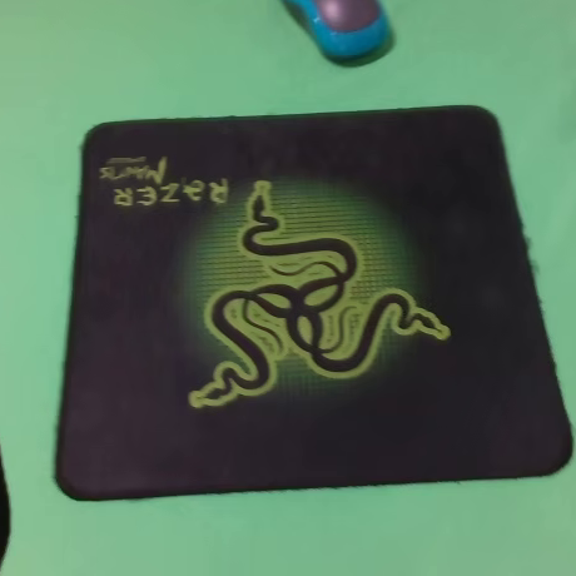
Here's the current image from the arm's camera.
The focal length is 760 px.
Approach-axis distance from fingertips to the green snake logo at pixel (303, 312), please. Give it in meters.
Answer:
0.284
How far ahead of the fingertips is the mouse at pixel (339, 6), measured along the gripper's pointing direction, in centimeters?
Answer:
42.2
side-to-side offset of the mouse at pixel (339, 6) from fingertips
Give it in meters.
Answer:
right: 0.036
